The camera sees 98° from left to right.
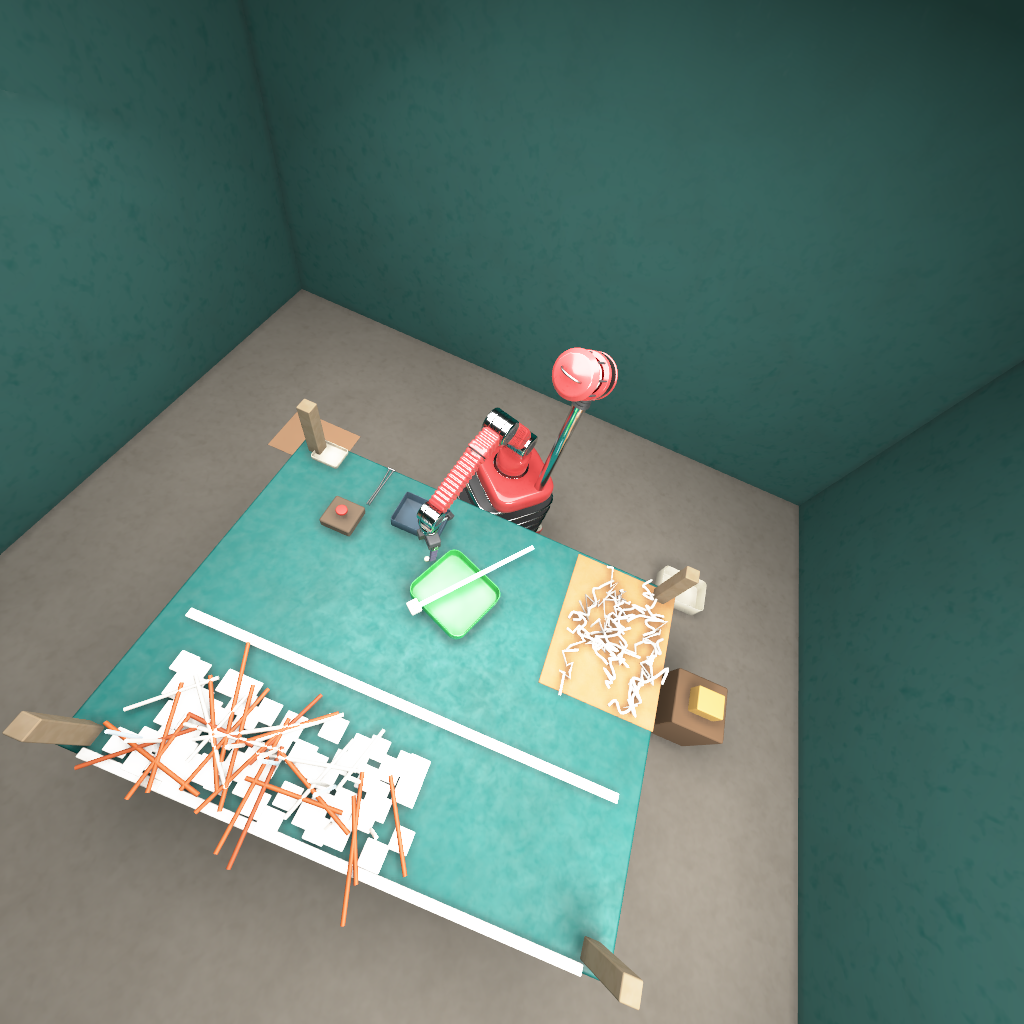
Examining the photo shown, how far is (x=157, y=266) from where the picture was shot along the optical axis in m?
2.405

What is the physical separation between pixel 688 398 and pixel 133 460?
3.573 meters

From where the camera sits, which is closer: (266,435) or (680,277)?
(680,277)

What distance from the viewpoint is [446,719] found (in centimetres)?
163.9

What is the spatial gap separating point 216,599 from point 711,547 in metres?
2.991

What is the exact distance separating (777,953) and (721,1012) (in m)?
0.387

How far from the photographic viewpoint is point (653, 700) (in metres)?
1.840

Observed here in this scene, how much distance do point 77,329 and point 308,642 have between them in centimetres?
197.9

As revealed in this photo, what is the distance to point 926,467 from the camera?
102.56 inches

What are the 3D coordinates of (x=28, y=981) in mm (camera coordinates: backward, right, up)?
(-1617, -1754, -1703)

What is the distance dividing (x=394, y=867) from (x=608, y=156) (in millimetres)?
3144

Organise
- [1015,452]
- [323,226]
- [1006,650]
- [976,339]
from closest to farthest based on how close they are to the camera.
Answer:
[1006,650]
[1015,452]
[976,339]
[323,226]

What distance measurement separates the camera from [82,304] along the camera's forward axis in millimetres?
2134

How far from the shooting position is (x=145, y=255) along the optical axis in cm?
232.0

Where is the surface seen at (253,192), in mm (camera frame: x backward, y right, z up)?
(-2790, -1619, 2000)

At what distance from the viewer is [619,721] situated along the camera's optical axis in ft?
5.835

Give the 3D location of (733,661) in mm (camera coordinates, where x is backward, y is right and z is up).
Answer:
(-2827, 1405, -948)

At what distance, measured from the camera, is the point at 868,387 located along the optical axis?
8.824ft

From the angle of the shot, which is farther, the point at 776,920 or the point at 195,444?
the point at 195,444

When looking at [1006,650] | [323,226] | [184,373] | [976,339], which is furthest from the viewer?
[323,226]

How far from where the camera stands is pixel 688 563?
10.225 feet

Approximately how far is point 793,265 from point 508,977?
11.862ft
